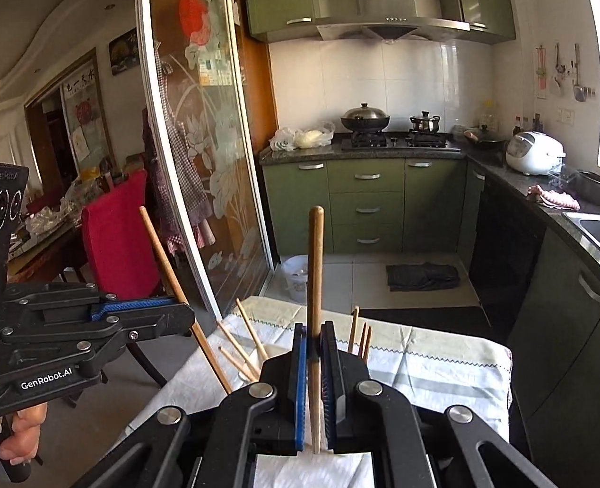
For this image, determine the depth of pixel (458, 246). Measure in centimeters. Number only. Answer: 176.6
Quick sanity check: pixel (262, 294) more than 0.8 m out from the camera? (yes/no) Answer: Yes
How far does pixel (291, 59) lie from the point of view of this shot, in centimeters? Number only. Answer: 185.7
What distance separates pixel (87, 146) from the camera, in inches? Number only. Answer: 98.7
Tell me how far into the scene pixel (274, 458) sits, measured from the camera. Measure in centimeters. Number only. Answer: 33.7
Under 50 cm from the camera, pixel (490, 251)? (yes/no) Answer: No
